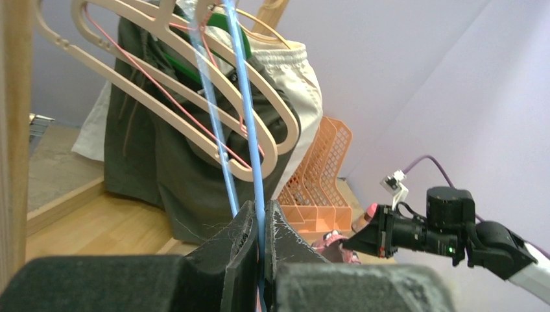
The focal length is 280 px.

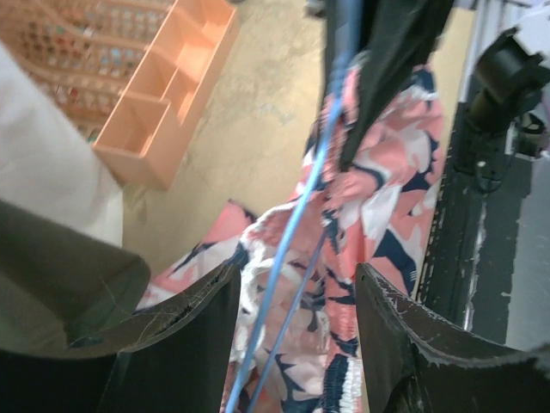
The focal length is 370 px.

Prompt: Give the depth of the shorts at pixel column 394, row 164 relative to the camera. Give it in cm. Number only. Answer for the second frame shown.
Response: 27.5

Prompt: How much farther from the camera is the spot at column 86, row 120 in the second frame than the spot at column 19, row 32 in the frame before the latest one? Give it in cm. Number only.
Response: 38.4

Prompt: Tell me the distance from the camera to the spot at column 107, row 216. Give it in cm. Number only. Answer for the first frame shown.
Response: 62.1

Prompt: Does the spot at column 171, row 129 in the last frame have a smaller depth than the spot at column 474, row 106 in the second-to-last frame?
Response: Yes.

